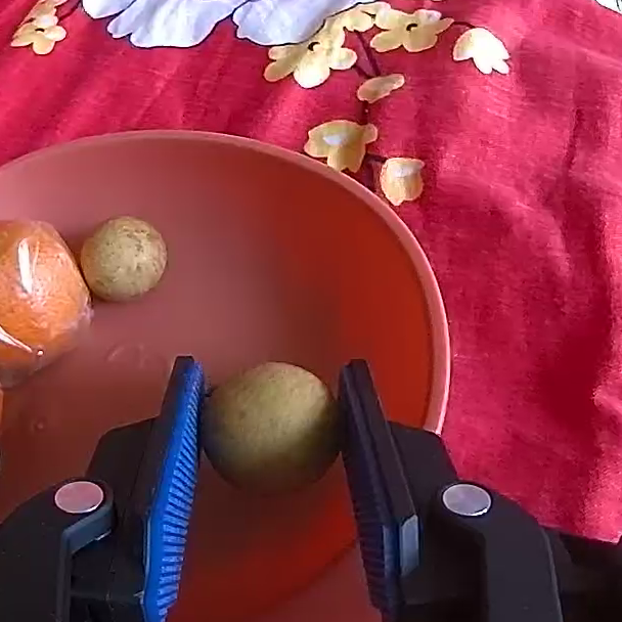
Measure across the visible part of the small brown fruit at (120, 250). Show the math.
Real size ≈ 2.2 cm
Edge pixels: (107, 221), (141, 297)
Size in pixels = √((141 - 107)² + (297 - 221)²) = 83 px
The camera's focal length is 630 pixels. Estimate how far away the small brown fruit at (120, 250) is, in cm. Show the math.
Depth = focal length · real size / size in pixels = 630 · 2.2 / 83 = 16.7 cm
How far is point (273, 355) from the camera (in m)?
0.152
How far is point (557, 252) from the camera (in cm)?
15.1
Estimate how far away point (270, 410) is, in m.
0.107
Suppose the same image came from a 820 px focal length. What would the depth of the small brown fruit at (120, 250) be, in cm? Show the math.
Depth = focal length · real size / size in pixels = 820 · 2.2 / 83 = 21.7 cm
